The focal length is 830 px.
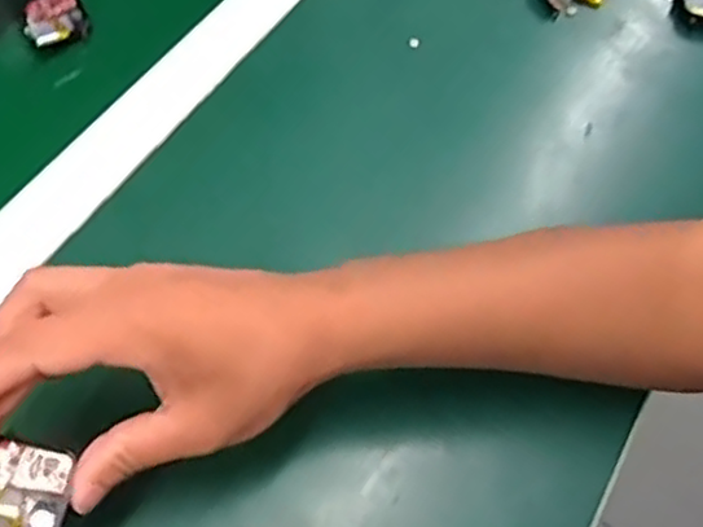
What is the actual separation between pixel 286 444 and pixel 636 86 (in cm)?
31.9

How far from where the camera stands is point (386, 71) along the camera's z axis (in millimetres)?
529

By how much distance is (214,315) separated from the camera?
31.6cm

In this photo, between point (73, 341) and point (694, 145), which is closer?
point (73, 341)

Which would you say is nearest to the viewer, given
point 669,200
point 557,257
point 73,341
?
point 73,341

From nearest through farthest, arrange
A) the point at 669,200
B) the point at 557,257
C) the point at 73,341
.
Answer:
the point at 73,341 < the point at 557,257 < the point at 669,200

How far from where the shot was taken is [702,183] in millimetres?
490

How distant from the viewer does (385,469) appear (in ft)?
1.274

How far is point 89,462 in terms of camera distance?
32.4 cm

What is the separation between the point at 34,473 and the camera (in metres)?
0.323

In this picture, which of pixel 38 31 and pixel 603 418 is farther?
pixel 38 31

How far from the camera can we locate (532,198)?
0.507m

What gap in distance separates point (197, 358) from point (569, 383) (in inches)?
7.18

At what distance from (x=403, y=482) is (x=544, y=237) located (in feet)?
0.426

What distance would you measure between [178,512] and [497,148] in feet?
0.931

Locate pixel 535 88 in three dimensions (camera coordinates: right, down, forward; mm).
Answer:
(116, -110, 514)

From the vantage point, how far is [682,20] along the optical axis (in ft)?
1.764

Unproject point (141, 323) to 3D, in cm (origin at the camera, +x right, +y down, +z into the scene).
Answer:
(-7.6, 2.1, 30.0)

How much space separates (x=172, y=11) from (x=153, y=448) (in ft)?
1.504

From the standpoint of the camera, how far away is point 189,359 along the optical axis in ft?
1.009

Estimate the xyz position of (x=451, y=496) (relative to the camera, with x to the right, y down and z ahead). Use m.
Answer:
(0.046, 0.108, 0.389)

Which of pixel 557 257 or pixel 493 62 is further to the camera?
pixel 493 62

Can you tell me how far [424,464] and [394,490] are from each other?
1.9cm
